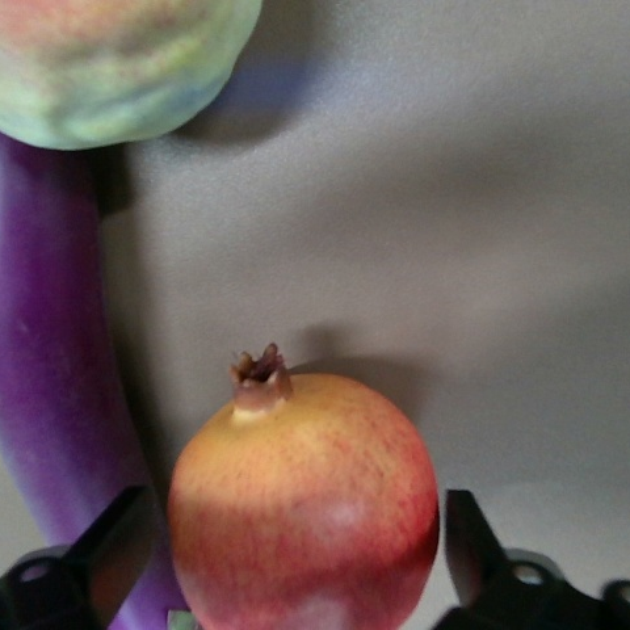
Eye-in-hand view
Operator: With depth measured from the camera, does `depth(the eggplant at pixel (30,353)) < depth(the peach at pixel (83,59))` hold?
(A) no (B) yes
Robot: (A)
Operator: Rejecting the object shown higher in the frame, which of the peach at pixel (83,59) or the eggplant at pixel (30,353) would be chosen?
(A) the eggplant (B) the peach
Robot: (A)
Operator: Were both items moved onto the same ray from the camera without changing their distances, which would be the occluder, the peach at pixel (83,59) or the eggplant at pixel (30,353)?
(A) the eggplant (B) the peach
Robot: (B)
